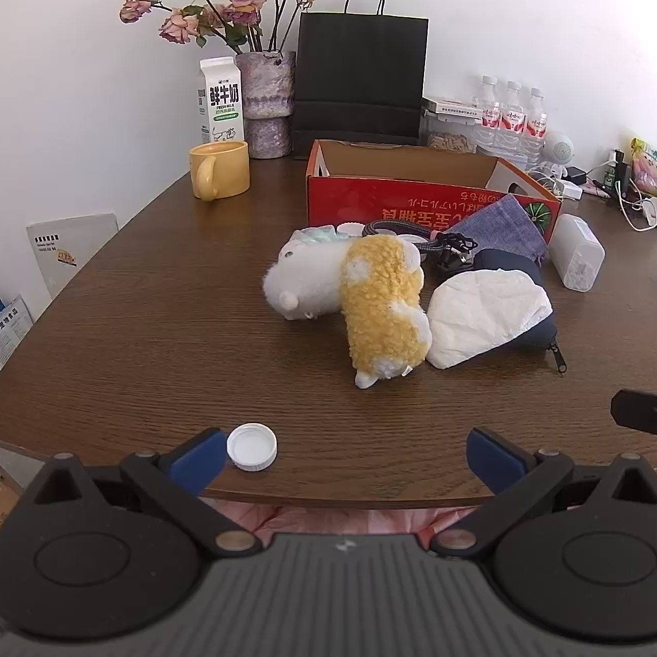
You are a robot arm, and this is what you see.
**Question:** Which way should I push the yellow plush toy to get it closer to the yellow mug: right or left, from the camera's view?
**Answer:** Left

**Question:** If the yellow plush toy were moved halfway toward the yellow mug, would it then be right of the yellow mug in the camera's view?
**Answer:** Yes

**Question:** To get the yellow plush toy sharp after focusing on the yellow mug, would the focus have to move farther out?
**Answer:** No

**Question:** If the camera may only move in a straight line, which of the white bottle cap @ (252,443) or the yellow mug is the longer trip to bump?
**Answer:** The yellow mug

